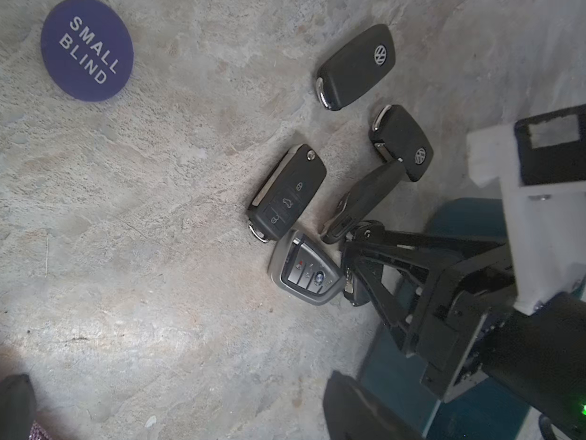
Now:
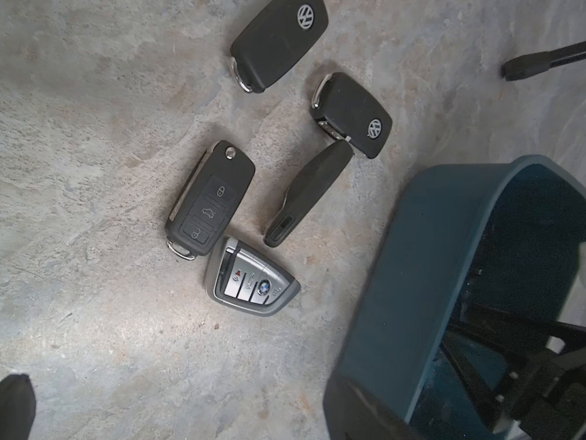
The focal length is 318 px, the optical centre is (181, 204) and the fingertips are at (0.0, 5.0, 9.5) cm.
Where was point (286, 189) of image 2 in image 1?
[344, 197]
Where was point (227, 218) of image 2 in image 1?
[299, 211]
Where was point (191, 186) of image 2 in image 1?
[275, 179]
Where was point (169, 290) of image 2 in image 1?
[239, 268]
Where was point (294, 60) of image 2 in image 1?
[367, 88]
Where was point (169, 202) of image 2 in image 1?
[252, 191]
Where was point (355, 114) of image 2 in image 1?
[407, 141]
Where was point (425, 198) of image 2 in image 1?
[451, 224]
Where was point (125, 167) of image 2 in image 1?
[224, 154]
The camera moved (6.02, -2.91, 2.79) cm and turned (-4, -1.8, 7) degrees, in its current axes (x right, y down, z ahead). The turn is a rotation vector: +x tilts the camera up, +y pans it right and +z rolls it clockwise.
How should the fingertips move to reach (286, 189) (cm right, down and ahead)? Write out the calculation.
Match in image 1: (344, 197)
Lens distortion: small
Corrected for the turn = (344, 197) rotated by (4, 1.8, -7) degrees = (354, 154)
Disparity in x = 354 - 286 = 68 px
Pixels from centre = 354 - 181 = 173 px
Depth = (focal length * move right - pixels from centre * move ahead) / disparity = (318 * 6.02 - 173 * 2.79) / 68 = (1914.36 - 482.67) / 68 = 1431.69 / 68 = 21.1 cm
Right of the camera = (x - centre x) * depth / focal length = (286 - 181) * 21.1 / 318 = 7.0 cm
Down from the camera = (y - centre y) * depth / focal length = (189 - 204) * 21.1 / 318 = -1.0 cm
From the fingertips = (right, down, depth) - fingertips = (7.0, -1.0, 21.1) - (0.0, 5.0, 9.5) = (7.0, -6.0, 11.6) cm
Is that point where the fingertips would close? no
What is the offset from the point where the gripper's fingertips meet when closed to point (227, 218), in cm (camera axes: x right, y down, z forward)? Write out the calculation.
Match in image 1: (299, 211)
Lens distortion: small
Corrected for the turn = (299, 211) rotated by (4, 1.8, -7) degrees = (309, 174)
Disparity in x = 309 - 227 = 82 px
Pixels from centre = 309 - 181 = 128 px
Depth = (focal length * move right - pixels from centre * move ahead) / disparity = (318 * 6.02 - 128 * 2.79) / 82 = (1914.36 - 357.12) / 82 = 1557.24 / 82 = 19.0 cm
Right of the camera = (x - centre x) * depth / focal length = (227 - 181) * 19.0 / 318 = 2.7 cm
Down from the camera = (y - centre y) * depth / focal length = (218 - 204) * 19.0 / 318 = 0.8 cm
From the fingertips = (right, down, depth) - fingertips = (2.7, 0.8, 19.0) - (0.0, 5.0, 9.5) = (2.7, -4.2, 9.5) cm
Is that point where the fingertips would close? no
